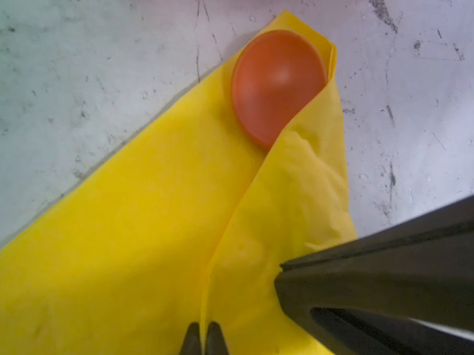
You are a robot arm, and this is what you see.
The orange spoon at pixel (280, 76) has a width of 4.7 centimeters.
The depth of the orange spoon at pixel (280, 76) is 12.1 centimeters.
